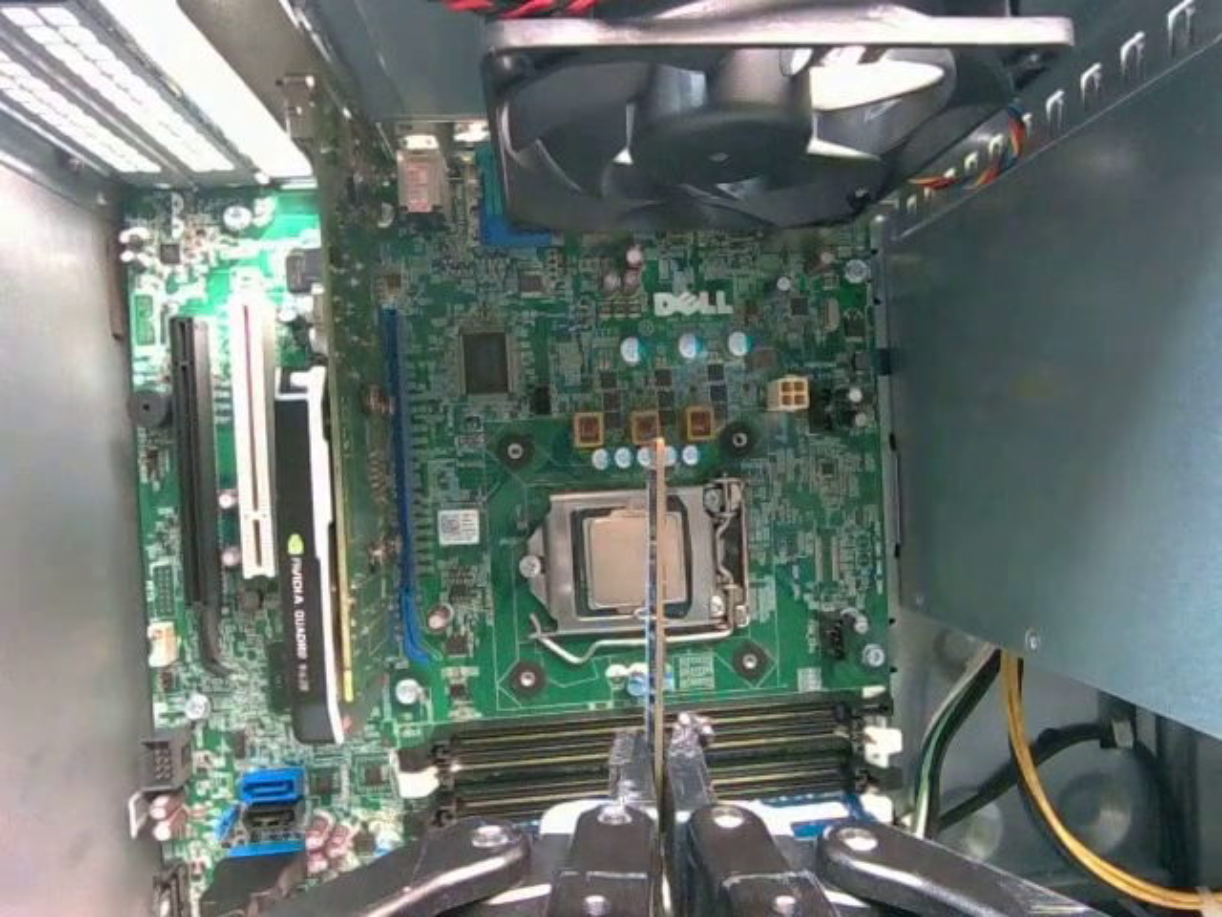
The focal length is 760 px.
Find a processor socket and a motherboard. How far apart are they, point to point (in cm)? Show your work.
Processor socket: pixel (631, 562), depth ≈ 24.7 cm
Motherboard: pixel (480, 383), depth ≈ 24.8 cm
Difference across the image ≈ 7.7 cm
Depth difference = 24.8 - 24.7 = 0.1 cm
Total distance = √(difference across the image² + depth difference²) = √(7.7² + 0.1²) = 7.7 cm
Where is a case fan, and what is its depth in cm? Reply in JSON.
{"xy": [764, 98], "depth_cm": 13.9}
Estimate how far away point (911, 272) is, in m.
0.250
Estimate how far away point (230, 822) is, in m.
0.239
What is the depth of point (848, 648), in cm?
25.8
